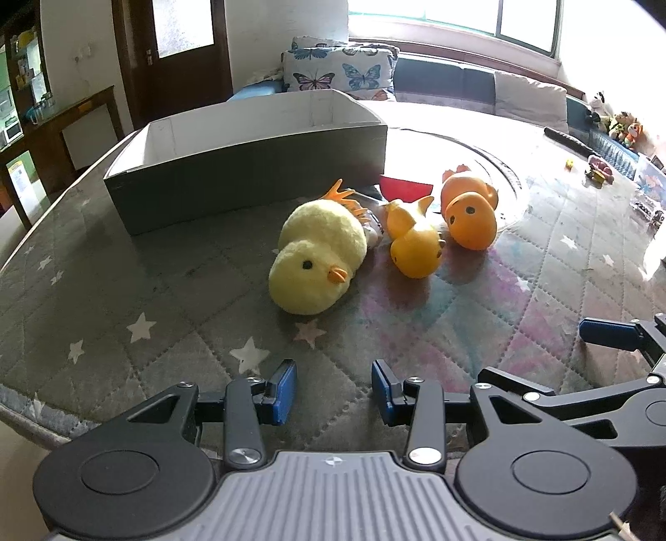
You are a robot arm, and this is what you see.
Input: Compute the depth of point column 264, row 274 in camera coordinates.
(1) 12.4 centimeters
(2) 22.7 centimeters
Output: (2)
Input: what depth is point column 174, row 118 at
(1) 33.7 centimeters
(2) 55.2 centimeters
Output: (1)
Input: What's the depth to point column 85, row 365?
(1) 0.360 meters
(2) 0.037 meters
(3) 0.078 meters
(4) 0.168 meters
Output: (4)
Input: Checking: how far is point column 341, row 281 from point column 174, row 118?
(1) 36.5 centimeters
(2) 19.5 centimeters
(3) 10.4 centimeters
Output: (1)
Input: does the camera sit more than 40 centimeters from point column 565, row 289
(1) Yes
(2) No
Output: (2)
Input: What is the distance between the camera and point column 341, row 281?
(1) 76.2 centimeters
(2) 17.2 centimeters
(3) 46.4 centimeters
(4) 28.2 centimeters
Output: (2)
